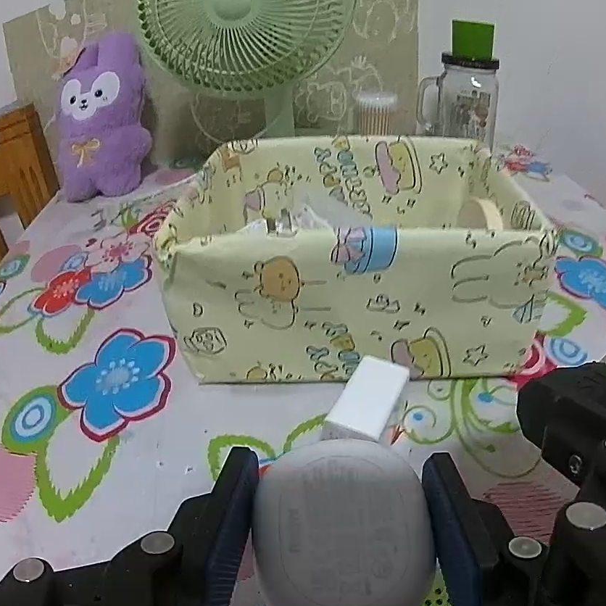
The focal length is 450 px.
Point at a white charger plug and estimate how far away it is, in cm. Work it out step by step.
Location: (372, 407)
Edge pixels: (341, 394), (396, 414)
Span in the image = √((396 − 341)² + (414 − 394)²) = 59 px
Real span ≈ 2.7 cm
Distance = focal length × real span / span in the image = 450 × 2.7 / 59 = 20.6 cm
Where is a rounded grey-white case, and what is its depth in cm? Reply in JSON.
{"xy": [343, 537], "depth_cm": 9.6}
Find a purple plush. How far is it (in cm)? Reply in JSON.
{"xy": [100, 121], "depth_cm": 44.3}
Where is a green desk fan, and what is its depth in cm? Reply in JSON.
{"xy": [245, 1], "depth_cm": 29.8}
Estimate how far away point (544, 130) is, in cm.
63.8
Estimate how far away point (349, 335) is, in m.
0.227
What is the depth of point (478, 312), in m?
0.218
